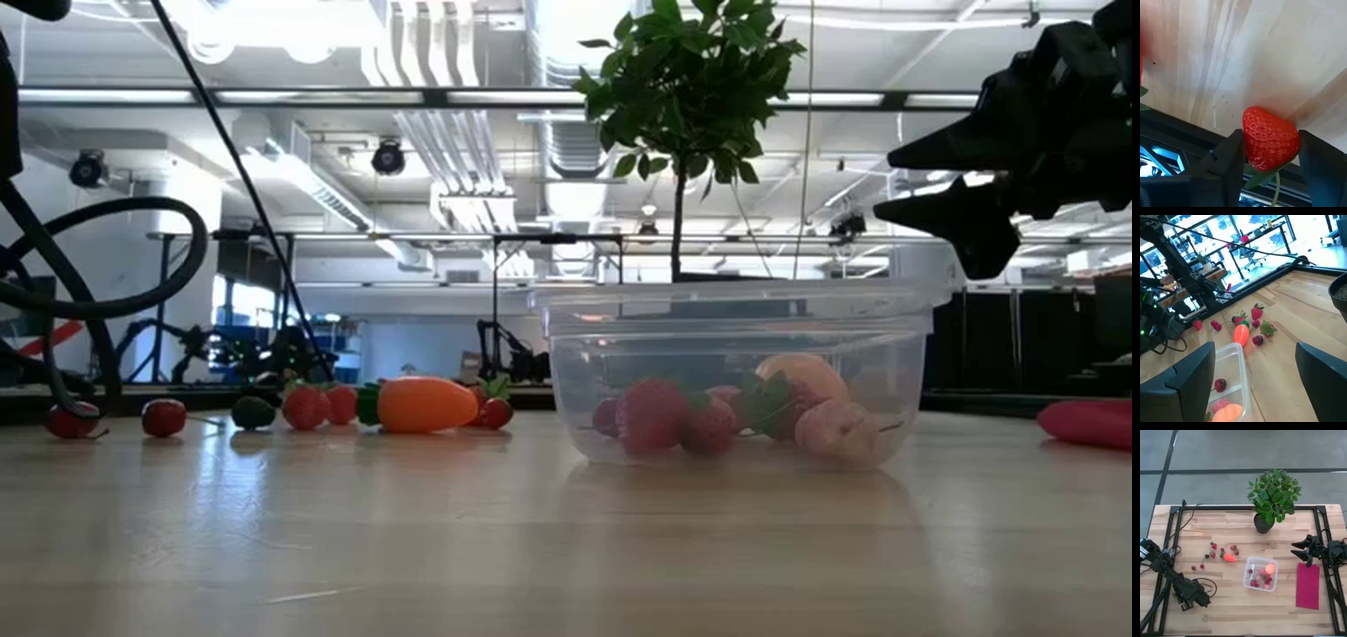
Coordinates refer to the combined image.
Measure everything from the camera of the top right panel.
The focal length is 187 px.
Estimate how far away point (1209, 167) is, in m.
0.063
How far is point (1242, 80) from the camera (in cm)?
9.5
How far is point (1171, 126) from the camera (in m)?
0.134
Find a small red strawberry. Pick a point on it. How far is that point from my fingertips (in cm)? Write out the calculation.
Where the fingertips would meet: at (1271, 137), depth ~ 11.0 cm
Small red strawberry: at (1269, 137), depth ~ 9.4 cm
Ahead = object depth - fingertip depth = 9.4 - 11.0 = -1.6 cm
Right of the fingertips ~ -0.2 cm
Down from the fingertips ~ -0.3 cm
Distance = sqrt(ahead**2 + right**2 + down**2) = sqrt((-1.6)**2 + (-0.2)**2 + (-0.3)**2) = 1.6 cm
